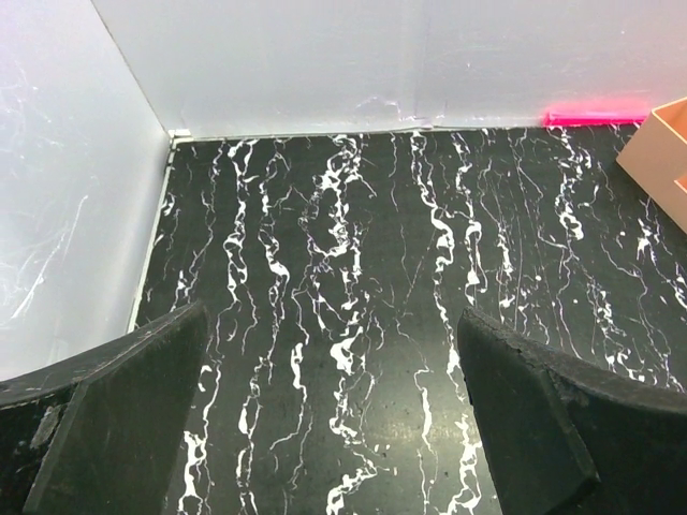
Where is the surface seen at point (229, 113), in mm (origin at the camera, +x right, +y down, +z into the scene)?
(-163, -226, 645)

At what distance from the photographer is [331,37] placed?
54.6 cm

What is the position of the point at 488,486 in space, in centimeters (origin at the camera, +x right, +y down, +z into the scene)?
(15.2, 22.5, 41.4)

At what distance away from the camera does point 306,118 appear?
0.651 metres

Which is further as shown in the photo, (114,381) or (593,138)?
(593,138)

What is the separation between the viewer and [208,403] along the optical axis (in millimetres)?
468

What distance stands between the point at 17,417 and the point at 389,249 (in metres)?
0.504

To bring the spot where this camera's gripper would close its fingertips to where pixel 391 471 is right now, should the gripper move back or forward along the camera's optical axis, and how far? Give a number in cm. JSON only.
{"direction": "forward", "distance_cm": 27.6}

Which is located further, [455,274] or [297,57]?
[297,57]

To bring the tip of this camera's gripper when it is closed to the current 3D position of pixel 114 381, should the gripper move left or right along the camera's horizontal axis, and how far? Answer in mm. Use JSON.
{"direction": "left", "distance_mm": 44}

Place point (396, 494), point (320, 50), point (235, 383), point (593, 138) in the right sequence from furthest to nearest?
point (593, 138) > point (320, 50) > point (235, 383) > point (396, 494)

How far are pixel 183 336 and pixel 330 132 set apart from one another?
577 mm

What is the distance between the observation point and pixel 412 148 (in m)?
0.630

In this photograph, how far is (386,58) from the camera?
22.49 inches

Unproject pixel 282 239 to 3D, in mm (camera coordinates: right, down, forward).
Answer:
(-71, -28, 567)

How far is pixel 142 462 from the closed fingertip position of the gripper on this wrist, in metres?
0.073

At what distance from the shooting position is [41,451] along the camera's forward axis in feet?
0.216

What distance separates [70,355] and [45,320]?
5.5cm

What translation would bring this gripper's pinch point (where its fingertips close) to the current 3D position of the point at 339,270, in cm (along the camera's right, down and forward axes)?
(0.7, -0.5, 38.9)

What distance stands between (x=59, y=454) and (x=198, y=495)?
422 mm

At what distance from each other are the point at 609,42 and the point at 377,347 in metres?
0.504

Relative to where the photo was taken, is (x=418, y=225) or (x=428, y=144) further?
(x=428, y=144)

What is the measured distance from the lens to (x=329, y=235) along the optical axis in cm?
56.5

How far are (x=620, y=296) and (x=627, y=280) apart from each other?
25mm

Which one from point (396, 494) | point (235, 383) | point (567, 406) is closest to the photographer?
point (567, 406)

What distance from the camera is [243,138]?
0.660 meters

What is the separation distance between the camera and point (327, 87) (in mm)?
609
